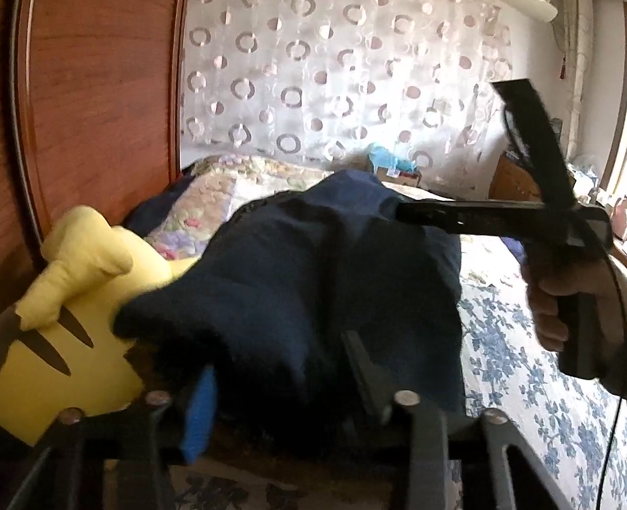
Query: I need the depth offset of the surface at x=150, y=220 relative to the surface at x=253, y=459, please. In cm, please. Number only.
Result: 59.9
Query: How far back from the surface at x=207, y=306 is the surface at x=277, y=83 along the optical axis? In cm, please. Number only.
Result: 153.9
Query: Need to know the nearer one: the surface at x=86, y=192 or the surface at x=243, y=60.
Result: surface at x=86, y=192
Query: Taking depth into account, what's the distance between the surface at x=168, y=124 and the surface at x=253, y=459? In cm, please. Number only.
Result: 107.8
Query: What's the camera depth reading for the surface at x=168, y=124? In cm, please. Number only.
Result: 91.6
